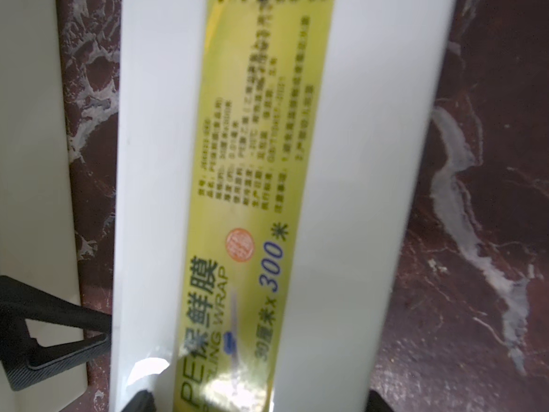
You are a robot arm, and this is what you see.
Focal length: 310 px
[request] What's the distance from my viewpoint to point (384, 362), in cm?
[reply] Approximately 16 centimeters
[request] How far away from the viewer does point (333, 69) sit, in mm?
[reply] Approximately 66 millimeters
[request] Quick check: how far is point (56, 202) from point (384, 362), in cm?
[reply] Approximately 24 centimeters
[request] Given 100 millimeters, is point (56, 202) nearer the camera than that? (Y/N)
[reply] N
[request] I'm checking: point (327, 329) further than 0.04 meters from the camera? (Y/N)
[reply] Y
